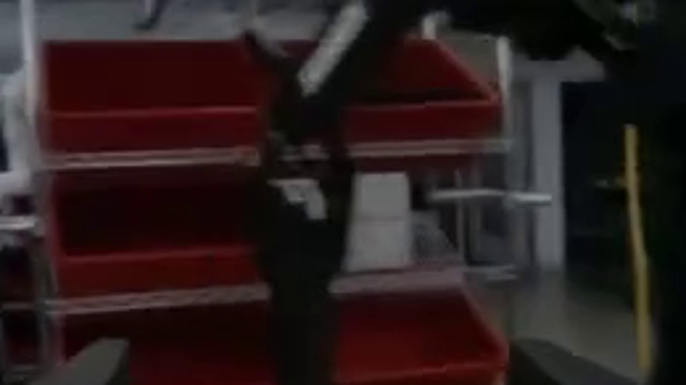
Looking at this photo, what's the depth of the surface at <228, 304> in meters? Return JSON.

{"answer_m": 2.15}

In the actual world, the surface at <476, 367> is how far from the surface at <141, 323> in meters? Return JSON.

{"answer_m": 0.89}

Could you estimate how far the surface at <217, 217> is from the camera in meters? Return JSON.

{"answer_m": 2.16}

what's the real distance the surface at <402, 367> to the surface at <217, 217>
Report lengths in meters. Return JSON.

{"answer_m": 0.63}

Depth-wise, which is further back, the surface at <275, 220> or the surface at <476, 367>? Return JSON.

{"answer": "surface at <476, 367>"}

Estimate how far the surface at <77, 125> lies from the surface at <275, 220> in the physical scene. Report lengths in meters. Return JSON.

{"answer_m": 1.36}

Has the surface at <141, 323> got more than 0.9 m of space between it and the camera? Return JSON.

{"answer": true}

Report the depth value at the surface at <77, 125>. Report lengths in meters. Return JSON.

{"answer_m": 1.90}

